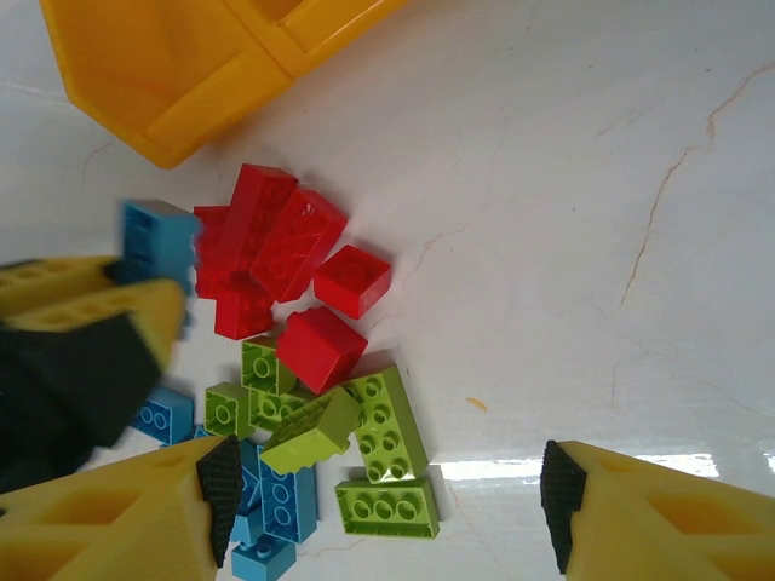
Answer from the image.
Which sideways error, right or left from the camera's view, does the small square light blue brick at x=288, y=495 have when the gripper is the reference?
left
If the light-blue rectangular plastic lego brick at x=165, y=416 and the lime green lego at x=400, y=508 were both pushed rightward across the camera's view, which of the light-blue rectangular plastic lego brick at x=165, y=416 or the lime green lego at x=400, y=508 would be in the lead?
the lime green lego
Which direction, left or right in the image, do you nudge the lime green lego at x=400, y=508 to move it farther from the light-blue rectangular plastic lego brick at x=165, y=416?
right
